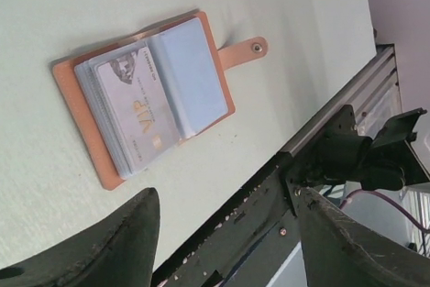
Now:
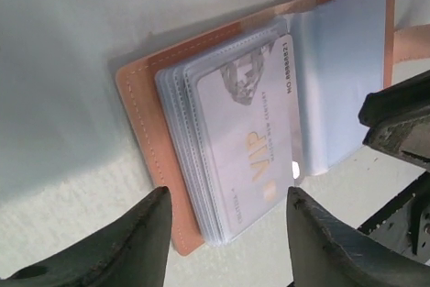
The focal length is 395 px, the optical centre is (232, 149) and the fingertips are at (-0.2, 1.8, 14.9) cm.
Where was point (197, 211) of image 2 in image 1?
[112, 154]
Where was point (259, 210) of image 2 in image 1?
[153, 153]
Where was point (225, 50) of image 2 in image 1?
[110, 53]
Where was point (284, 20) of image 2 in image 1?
[143, 40]
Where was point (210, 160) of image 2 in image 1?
[113, 115]
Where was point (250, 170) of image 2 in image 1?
[140, 125]
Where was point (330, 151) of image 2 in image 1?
[191, 121]
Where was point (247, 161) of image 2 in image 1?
[136, 119]
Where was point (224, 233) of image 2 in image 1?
[132, 167]
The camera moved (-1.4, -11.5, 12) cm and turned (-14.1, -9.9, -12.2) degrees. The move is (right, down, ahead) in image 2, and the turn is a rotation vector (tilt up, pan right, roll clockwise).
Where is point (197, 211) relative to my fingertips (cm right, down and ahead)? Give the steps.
Same point in image 1: (112, 154)
Lens distortion: small
With the camera's turn undone = (112, 154) rotated by (14.1, 9.9, 12.2) degrees = (193, 39)
Shift in y = 39 - 211 = -172 px
Pixels from centre = 39 - 149 = -110 px
Depth = (focal length * move down - pixels from centre * move ahead) / shift = (395 * (-11.5) - (-110) * 12) / (-172) = (-4542.5 - (-1320)) / (-172) = -3222.5 / (-172) = 18.7 cm
Right of the camera = (x - centre x) * depth / focal length = (197 - 232) * 18.7 / 395 = -1.7 cm
Down from the camera = (y - centre y) * depth / focal length = (211 - 149) * 18.7 / 395 = 2.9 cm
Offset = (right, down, depth) - fingertips = (-1.7, 2.9, 18.7) - (-0.2, 1.8, 14.9) = (-1.5, 1.1, 3.8) cm
Between the fingers? no
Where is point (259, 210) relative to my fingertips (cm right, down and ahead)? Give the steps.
Same point in image 1: (153, 153)
Lens distortion: small
With the camera's turn undone = (153, 153) rotated by (14.1, 9.9, 12.2) degrees = (232, 45)
Shift in y = 45 - 210 = -165 px
Pixels from centre = 45 - 149 = -104 px
Depth = (focal length * move down - pixels from centre * move ahead) / shift = (395 * (-11.5) - (-104) * 12) / (-165) = (-4542.5 - (-1248)) / (-165) = -3294.5 / (-165) = 20.0 cm
Right of the camera = (x - centre x) * depth / focal length = (259 - 232) * 20.0 / 395 = 1.4 cm
Down from the camera = (y - centre y) * depth / focal length = (210 - 149) * 20.0 / 395 = 3.1 cm
Offset = (right, down, depth) - fingertips = (1.4, 3.1, 20.0) - (-0.2, 1.8, 14.9) = (1.6, 1.3, 5.1) cm
Between the fingers? no
